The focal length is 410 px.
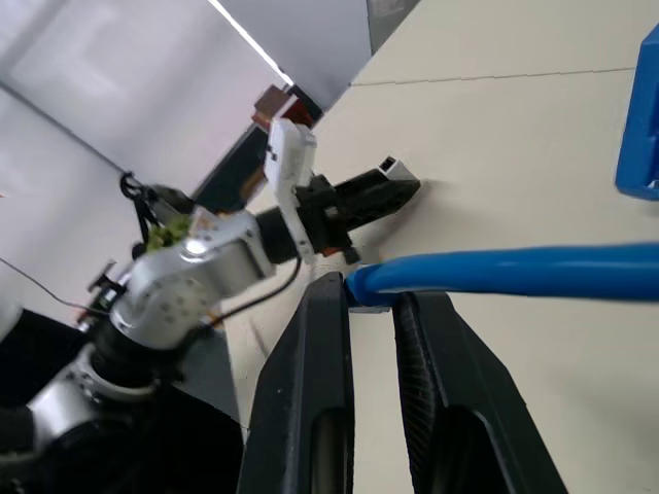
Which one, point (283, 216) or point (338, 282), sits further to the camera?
point (283, 216)

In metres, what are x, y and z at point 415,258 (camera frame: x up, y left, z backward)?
(-0.002, -0.016, -0.073)

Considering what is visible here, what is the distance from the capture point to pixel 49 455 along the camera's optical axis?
30.4cm

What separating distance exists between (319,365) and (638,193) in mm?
219

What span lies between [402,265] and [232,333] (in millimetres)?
462

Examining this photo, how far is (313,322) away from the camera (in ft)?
0.241

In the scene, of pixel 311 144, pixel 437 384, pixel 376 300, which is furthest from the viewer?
pixel 311 144

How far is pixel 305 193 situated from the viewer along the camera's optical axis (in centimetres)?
32.6

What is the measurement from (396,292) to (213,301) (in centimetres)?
27.5

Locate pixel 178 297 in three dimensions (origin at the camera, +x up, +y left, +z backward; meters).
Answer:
(-0.040, 0.113, -0.316)

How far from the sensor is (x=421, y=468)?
0.066 m

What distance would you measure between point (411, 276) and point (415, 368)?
16mm

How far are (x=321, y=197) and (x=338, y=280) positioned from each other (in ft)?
0.811

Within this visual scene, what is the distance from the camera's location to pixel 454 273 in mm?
65

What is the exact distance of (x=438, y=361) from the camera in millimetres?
65

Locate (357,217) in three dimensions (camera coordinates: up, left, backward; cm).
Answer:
(2.5, -2.9, -35.3)

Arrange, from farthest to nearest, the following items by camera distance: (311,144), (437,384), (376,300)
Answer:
(311,144) > (376,300) > (437,384)

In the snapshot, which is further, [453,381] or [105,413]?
[105,413]

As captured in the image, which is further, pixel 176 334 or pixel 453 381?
pixel 176 334

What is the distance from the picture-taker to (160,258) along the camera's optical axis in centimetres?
32.1

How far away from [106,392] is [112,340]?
0.147 feet

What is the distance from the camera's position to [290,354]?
0.226 ft

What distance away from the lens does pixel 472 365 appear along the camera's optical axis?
0.065 m
